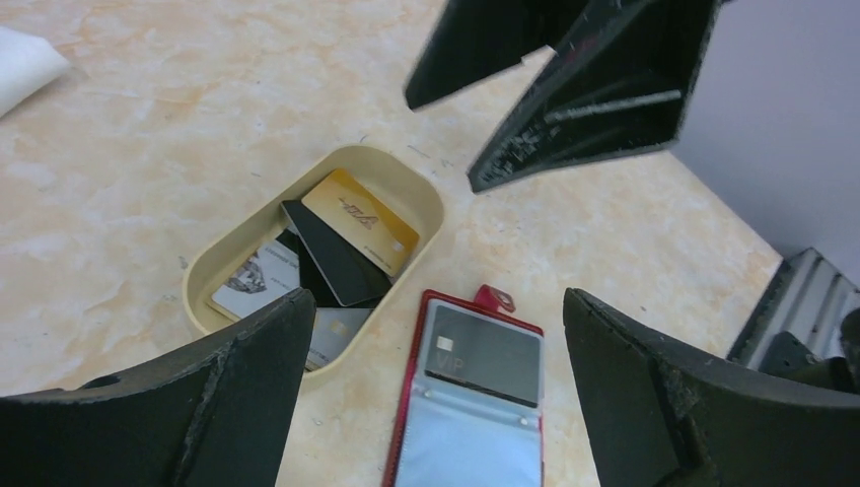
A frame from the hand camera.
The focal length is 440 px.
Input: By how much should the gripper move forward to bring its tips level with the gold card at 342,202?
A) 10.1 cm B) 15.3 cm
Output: B
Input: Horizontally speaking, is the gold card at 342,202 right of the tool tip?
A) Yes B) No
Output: B
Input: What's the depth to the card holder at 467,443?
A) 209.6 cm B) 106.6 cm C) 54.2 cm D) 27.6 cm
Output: D
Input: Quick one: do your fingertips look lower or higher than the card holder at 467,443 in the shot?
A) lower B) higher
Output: B
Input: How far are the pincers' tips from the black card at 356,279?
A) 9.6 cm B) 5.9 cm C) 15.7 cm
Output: C
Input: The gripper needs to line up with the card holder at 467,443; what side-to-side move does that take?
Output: 1.9 cm to the right
